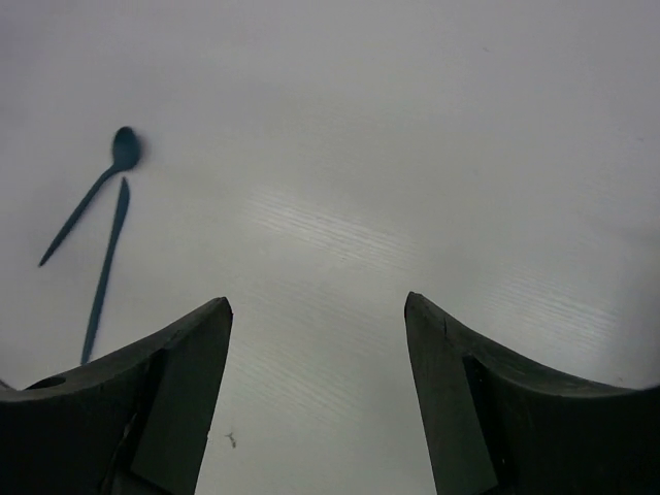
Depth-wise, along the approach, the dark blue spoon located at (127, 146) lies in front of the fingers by 26.9 centimeters.
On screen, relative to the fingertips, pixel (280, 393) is lower.
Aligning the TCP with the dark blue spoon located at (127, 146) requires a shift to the left.
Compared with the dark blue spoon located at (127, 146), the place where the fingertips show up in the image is lower.
